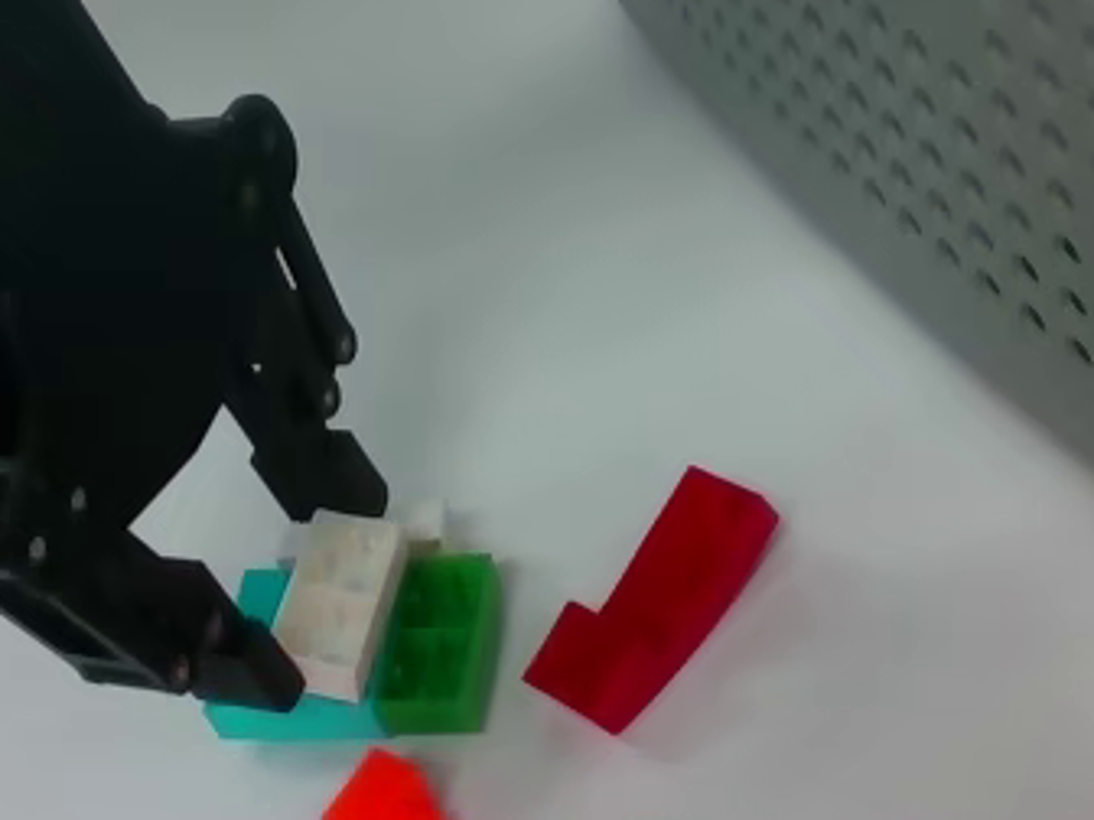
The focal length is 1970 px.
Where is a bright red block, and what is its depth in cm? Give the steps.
Position in the image: (613, 658)
Opposite edges: (566, 704), (749, 491)
Span in pixels = √((749 − 566)² + (704 − 491)²) = 281 px
Physical span ≈ 4.8 cm
Depth = focal length × physical span ÷ span in pixels = 1970 × 4.8 ÷ 281 = 33.7 cm
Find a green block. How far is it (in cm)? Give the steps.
Position in the image: (434, 681)
Opposite edges: (385, 644), (496, 644)
Span in pixels = 496 − 385 = 111 px
Physical span ≈ 1.9 cm
Depth = focal length × physical span ÷ span in pixels = 1970 × 1.9 ÷ 111 = 33.7 cm
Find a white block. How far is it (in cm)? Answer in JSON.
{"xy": [346, 577], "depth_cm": 34.0}
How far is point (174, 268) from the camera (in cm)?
28.4
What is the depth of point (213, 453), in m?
0.404
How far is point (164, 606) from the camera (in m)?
0.294
